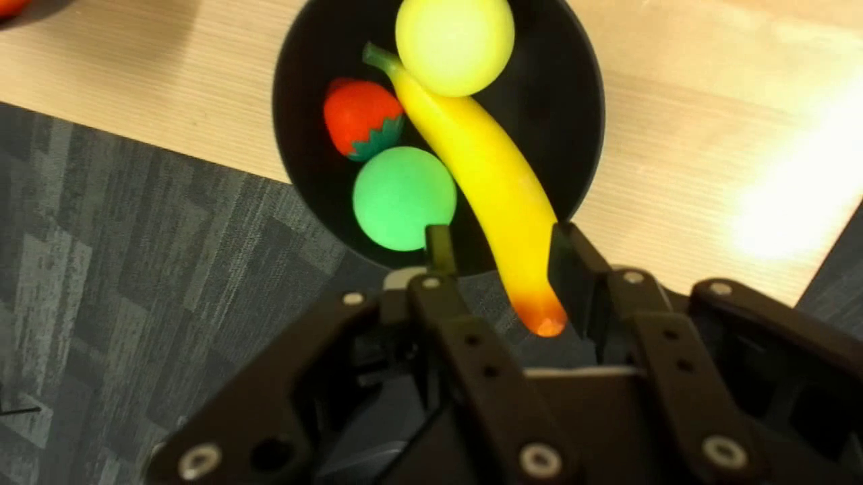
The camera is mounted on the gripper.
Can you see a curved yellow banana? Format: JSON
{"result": true}
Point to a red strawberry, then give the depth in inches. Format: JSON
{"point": [356, 111], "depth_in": 11.3}
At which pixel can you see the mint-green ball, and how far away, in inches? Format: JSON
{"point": [403, 196], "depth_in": 10.7}
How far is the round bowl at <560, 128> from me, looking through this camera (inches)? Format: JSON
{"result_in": 11.0}
